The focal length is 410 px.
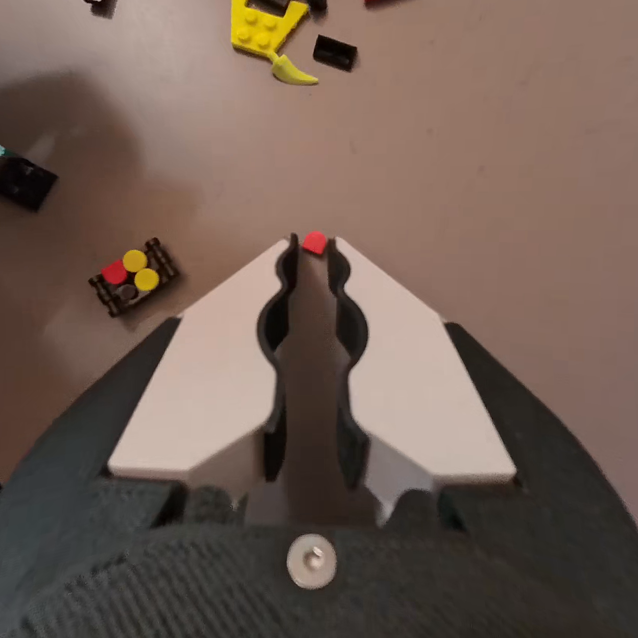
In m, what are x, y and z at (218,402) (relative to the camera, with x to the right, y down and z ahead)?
(-0.018, 0.014, 0.077)

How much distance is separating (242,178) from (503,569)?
14.2 centimetres

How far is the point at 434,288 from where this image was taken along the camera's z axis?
155mm

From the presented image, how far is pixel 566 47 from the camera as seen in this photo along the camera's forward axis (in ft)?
0.504

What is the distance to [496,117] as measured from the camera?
15.4cm

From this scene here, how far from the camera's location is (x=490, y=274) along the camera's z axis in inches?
6.12

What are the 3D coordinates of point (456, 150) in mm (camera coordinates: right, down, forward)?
(54, -67, 154)

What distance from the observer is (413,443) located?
0.071m

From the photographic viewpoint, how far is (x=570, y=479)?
6.6 cm

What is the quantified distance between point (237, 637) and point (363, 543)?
1.7cm

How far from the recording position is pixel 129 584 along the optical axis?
5.1 cm

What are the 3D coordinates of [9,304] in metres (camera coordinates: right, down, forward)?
(-0.116, -0.007, 0.154)

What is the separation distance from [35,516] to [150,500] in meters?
0.016

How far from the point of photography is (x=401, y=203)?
155 millimetres

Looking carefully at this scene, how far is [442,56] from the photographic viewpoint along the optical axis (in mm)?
153
